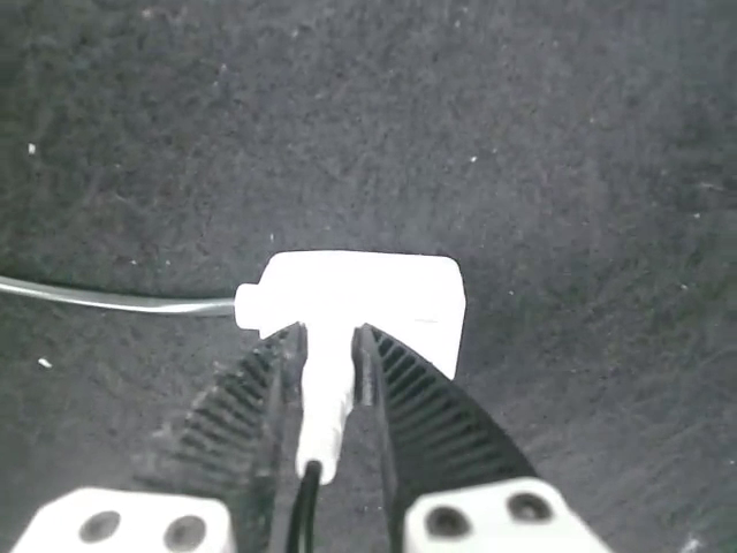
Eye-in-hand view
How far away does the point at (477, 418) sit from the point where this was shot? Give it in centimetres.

Around 9.6 centimetres.

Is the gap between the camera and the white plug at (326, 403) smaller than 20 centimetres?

Yes.

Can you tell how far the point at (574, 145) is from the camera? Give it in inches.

Around 4.5 inches.

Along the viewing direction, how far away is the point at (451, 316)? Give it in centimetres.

Around 13.2 centimetres.

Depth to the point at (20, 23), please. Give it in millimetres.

Around 107 millimetres.

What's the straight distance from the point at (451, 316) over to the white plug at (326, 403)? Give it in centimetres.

Around 3.9 centimetres.

